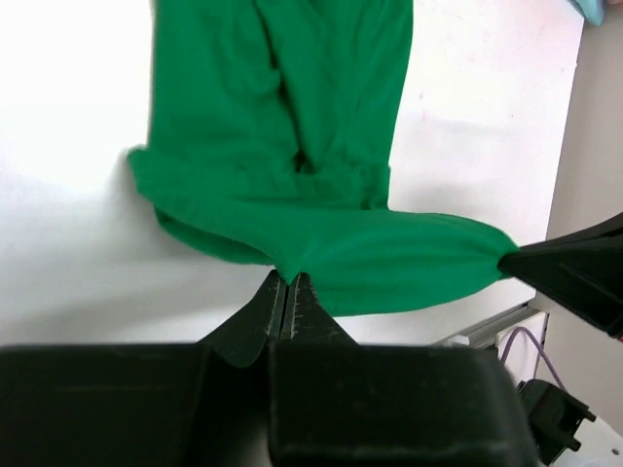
(1) Tell me how far into the scene the spot at pixel <294, 121> sits, measured from the camera. I need it in inches. Tell me briefly.
Solution: That's 11.7 inches.
(2) How far away from the viewer does the spot at pixel <50, 155> sit in inches? Tell me briefly.
Solution: Around 8.0 inches.
(3) How far does the spot at pixel <542, 301> lie from the point of view of this shot in inches? Tell me briefly.
Solution: It's 27.4 inches away.
